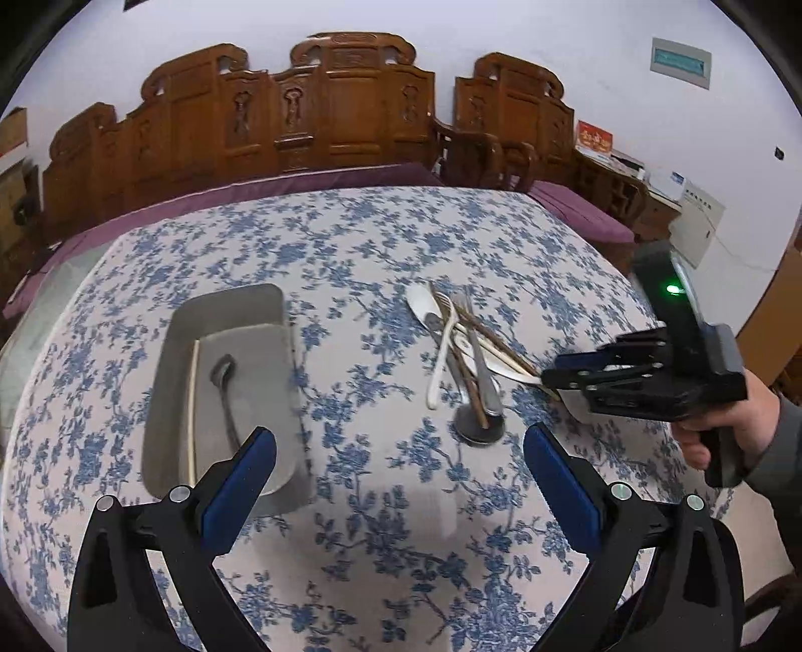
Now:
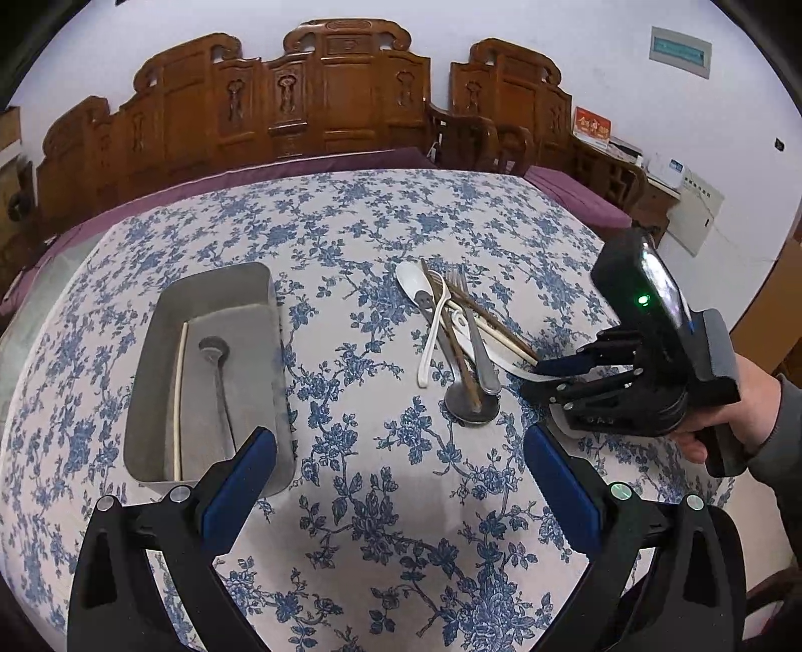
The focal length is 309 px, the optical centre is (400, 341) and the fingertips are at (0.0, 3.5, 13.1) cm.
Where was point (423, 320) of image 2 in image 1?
[433, 343]
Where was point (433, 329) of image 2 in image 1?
[442, 351]
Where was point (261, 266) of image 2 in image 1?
[272, 287]
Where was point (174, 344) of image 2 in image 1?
[186, 362]
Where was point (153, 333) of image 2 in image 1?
[167, 351]
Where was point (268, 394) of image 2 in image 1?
[282, 414]
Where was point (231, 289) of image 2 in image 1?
[242, 308]
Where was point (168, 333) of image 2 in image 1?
[181, 351]
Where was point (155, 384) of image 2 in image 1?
[168, 401]
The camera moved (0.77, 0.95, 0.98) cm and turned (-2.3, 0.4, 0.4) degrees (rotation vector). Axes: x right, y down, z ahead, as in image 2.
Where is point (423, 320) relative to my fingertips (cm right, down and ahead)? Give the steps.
Match in image 1: (433, 343)
Lens distortion: small
Corrected for the turn = (433, 343) rotated by (2.3, -0.4, -0.4) degrees = (431, 330)
Parallax in y = 330 − 320 = 10 px
Pixels from centre = 330 − 341 = -11 px
Depth = (focal length × move down − pixels from centre × move ahead) ÷ parallax = (309 × 0.95 − (-11) × 0.98) ÷ 10 = (293.55 − (-10.78)) ÷ 10 = 304.33 ÷ 10 = 30.4 cm
Right of the camera = (x − centre x) × depth ÷ focal length = (423 − 400) × 30.4 ÷ 309 = 2.3 cm
Down from the camera = (y − centre y) × depth ÷ focal length = (320 − 341) × 30.4 ÷ 309 = -2.1 cm
Offset = (right, down, depth) − fingertips = (2.3, -2.1, 30.4) − (0.0, 3.5, 13.1) = (2.3, -5.6, 17.3) cm
Between the fingers? no
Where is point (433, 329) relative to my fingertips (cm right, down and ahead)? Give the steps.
Match in image 1: (442, 351)
Lens distortion: small
Corrected for the turn = (442, 351) rotated by (2.3, -0.4, -0.4) degrees = (440, 338)
Parallax in y = 338 − 329 = 9 px, too small to triangulate
Depth ≈ 28.7 cm
Right of the camera = (x − centre x) × depth ÷ focal length = (433 − 400) × 28.7 ÷ 309 = 3.1 cm
Down from the camera = (y − centre y) × depth ÷ focal length = (329 − 341) × 28.7 ÷ 309 = -1.1 cm
Offset = (right, down, depth) − fingertips = (3.1, -1.1, 28.7) − (0.0, 3.5, 13.1) = (3.1, -4.6, 15.6) cm
Between the fingers? no
